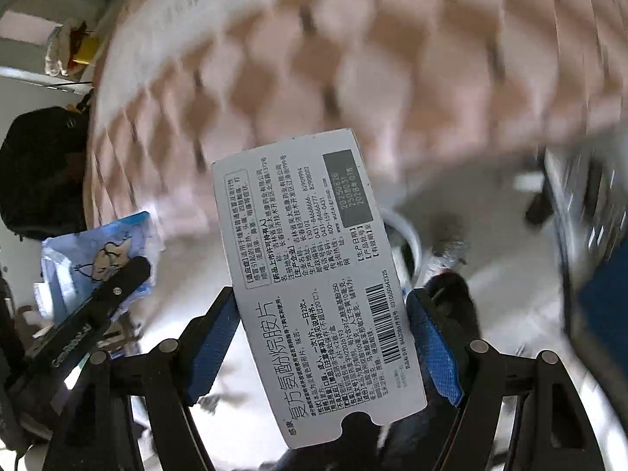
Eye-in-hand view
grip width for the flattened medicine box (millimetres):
67
